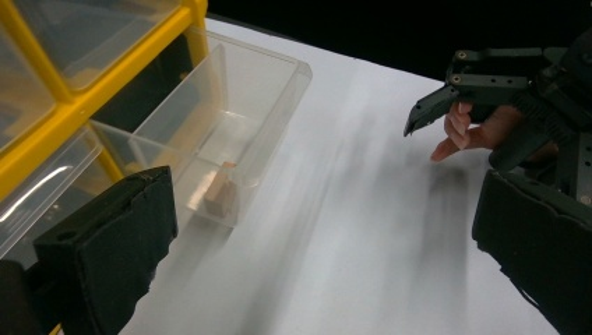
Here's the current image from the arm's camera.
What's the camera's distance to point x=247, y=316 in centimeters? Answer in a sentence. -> The camera is 21.9 cm from point x=247, y=316.
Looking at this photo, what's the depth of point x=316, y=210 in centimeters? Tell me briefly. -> Approximately 27.6 cm.
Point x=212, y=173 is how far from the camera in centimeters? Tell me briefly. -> Estimated at 17.6 cm.
